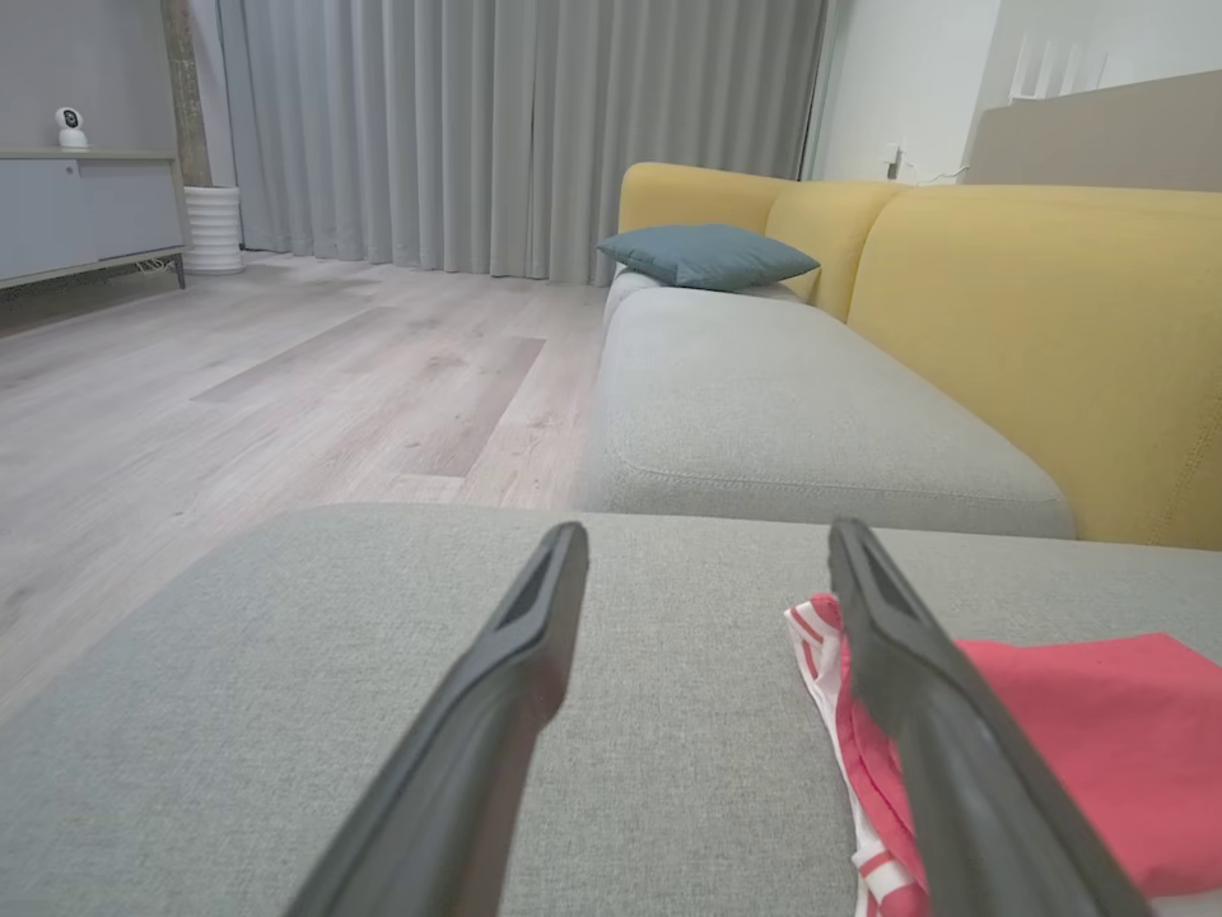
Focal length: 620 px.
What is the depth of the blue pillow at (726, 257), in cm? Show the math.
Real size ≈ 57.1 cm
Edge pixels: (612, 257), (810, 257)
Apparent size = 810 - 612 = 198 px
Depth = focal length × real size / apparent size = 620 × 57.1 / 198 = 178.8 cm
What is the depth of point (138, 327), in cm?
190.3
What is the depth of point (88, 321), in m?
1.923
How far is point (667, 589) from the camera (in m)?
0.373
